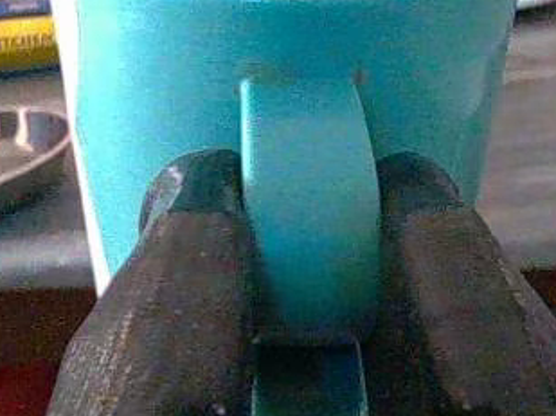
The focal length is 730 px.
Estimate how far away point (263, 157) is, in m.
0.08
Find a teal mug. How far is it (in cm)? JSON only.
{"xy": [310, 35], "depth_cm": 8.8}
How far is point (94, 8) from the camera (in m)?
0.10
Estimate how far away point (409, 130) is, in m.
0.10
